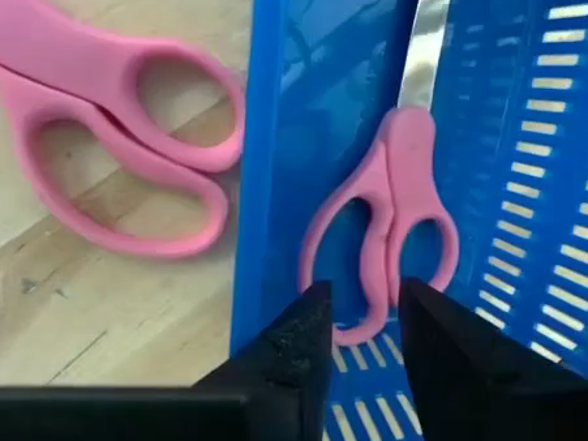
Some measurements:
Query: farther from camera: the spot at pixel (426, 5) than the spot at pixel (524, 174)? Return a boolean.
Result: false
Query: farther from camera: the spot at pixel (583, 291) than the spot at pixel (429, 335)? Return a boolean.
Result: true
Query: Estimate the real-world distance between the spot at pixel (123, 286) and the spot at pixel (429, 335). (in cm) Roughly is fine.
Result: 9 centimeters
